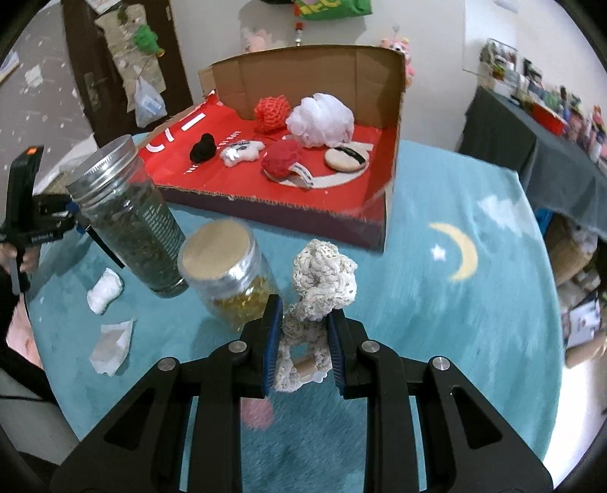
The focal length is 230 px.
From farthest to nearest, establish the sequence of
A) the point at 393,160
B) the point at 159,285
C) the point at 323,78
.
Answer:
the point at 323,78 → the point at 159,285 → the point at 393,160

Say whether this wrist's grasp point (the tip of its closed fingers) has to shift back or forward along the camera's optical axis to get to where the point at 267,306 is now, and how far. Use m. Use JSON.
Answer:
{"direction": "back", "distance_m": 0.025}

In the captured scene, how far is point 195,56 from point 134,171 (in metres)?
1.701

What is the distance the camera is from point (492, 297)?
5.55 inches

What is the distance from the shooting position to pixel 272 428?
10.7 centimetres

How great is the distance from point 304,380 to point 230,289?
57mm

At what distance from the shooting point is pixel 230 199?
0.184 metres

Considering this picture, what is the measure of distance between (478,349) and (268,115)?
37.4cm

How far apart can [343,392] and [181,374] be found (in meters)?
0.055

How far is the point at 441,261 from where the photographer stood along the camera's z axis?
0.172 m

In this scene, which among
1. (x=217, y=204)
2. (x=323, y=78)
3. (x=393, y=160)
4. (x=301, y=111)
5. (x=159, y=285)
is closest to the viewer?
(x=393, y=160)

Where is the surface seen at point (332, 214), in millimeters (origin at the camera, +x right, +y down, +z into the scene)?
(21, -19, 159)

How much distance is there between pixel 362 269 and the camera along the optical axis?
17.7 cm

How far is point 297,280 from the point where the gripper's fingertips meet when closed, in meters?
0.032

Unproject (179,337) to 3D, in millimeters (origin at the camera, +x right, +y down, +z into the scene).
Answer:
(-93, 73, 150)

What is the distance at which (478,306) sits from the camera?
0.139 meters

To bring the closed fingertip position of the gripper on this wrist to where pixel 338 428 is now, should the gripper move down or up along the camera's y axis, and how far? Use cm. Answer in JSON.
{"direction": "down", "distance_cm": 7.3}

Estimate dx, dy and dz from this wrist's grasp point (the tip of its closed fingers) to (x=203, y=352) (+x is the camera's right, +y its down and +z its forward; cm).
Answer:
(-7.0, 4.2, 1.4)

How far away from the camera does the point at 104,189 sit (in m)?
0.095

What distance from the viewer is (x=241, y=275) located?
0.097 meters

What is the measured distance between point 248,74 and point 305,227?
0.339 meters

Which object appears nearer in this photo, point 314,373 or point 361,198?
point 314,373

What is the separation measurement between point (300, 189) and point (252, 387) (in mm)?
207

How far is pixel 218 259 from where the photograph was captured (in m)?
0.098

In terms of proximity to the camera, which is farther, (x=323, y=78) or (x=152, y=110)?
(x=152, y=110)

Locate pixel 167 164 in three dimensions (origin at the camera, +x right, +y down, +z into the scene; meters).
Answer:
(-0.209, -0.121, 0.308)
